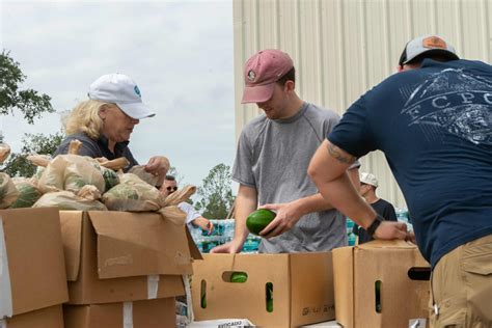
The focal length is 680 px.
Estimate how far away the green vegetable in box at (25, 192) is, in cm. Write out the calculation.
Opposite edges: (30, 178), (11, 208)
Real size ≈ 12.5 cm
Size in the image = √((30 − 11)² + (208 − 178)²) = 36 px
Depth = focal length × real size ÷ size in the image = 680 × 12.5 ÷ 36 = 236.1 cm
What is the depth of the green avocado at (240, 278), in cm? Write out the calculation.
Opposite edges: (230, 276), (247, 277)
Real size ≈ 7.5 cm
Size in the image = √((247 − 230)² + (277 − 276)²) = 17 px
Depth = focal length × real size ÷ size in the image = 680 × 7.5 ÷ 17 = 300.0 cm
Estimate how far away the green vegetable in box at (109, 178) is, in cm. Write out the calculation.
Opposite edges: (100, 165), (106, 191)
Real size ≈ 9.7 cm
Size in the image = √((106 − 100)² + (191 − 165)²) = 27 px
Depth = focal length × real size ÷ size in the image = 680 × 9.7 ÷ 27 = 244.3 cm
